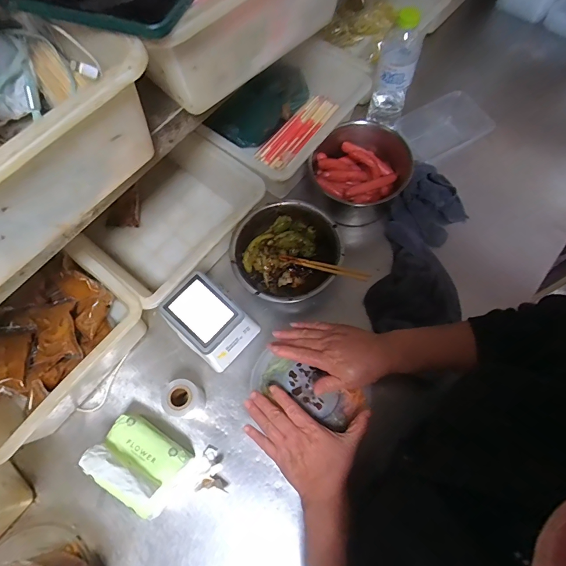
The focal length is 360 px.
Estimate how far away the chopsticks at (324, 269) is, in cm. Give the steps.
Edge pixels: (280, 256), (369, 278)
Real size ~ 14.9 cm
Apparent size = sqrt((369 - 280)**2 + (278 - 256)**2) = 92 px
Depth = focal length * real size / apparent size = 360 * 14.9 / 92 = 58.3 cm
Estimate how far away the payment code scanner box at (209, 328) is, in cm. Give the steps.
Edge pixels: (173, 292), (240, 353)
Real size ~ 14.3 cm
Apparent size = sqrt((240 - 173)**2 + (353 - 292)**2) = 91 px
Depth = focal length * real size / apparent size = 360 * 14.3 / 91 = 56.6 cm
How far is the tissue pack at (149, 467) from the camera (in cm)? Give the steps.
Edge pixels: (113, 423), (196, 487)
Real size ~ 14.5 cm
Apparent size = sqrt((196 - 113)**2 + (487 - 423)**2) = 105 px
Depth = focal length * real size / apparent size = 360 * 14.5 / 105 = 49.7 cm
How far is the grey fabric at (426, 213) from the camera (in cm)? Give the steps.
Edge pixels: (419, 162), (419, 252)
Real size ~ 16.2 cm
Apparent size = 252 - 162 = 90 px
Depth = focal length * real size / apparent size = 360 * 16.2 / 90 = 64.8 cm
